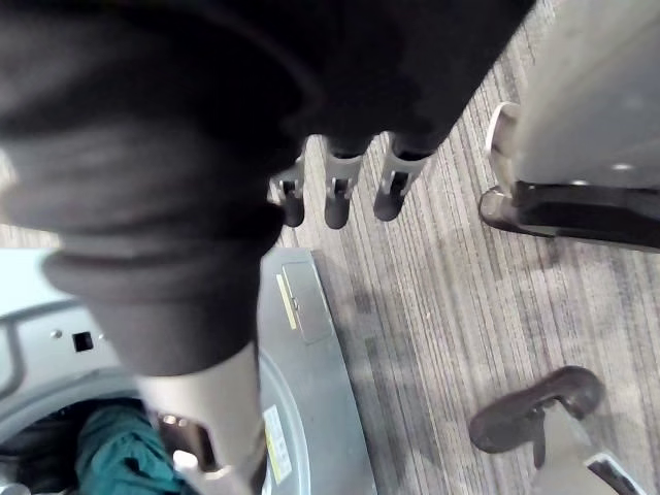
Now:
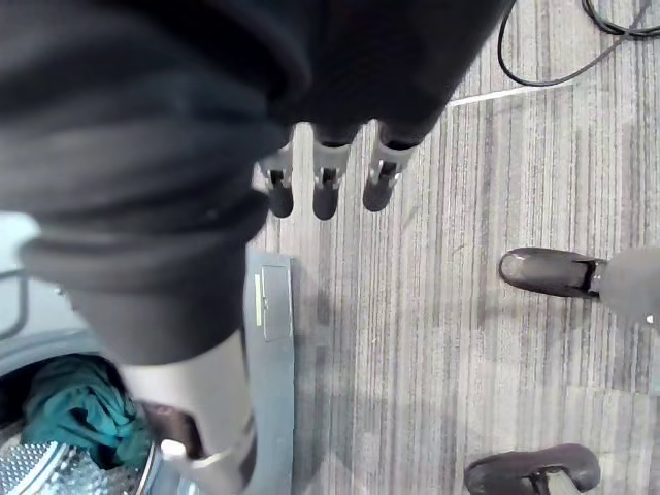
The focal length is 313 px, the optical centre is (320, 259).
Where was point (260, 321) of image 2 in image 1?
[294, 323]
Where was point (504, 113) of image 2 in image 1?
hidden
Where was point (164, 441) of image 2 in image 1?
on the gripper
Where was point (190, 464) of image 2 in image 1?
on the gripper
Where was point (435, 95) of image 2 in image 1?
on the gripper
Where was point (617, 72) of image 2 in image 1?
out of view
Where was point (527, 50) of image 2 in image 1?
out of view
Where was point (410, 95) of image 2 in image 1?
on the gripper
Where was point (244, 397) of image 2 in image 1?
on the gripper
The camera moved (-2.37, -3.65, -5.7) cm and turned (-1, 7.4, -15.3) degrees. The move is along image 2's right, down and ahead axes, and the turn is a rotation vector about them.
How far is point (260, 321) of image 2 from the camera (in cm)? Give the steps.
In image 1: (294, 323)
Lens distortion: small
Corrected for the turn = (294, 323) rotated by (1, -7.4, 15.3) degrees = (238, 304)
Shift in x = 238 - 260 = -22 px
Pixels from centre = 238 - 320 = -82 px
Depth = (focal length * move right - pixels from centre * move ahead) / shift = (313 * (-2.37) - (-82) * (-5.7)) / (-22) = (-741.81 - 467.4) / (-22) = -1209.21 / (-22) = 55.0 cm
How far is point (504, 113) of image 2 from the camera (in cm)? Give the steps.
In image 1: hidden, so can't triangulate
Depth: about 53.7 cm
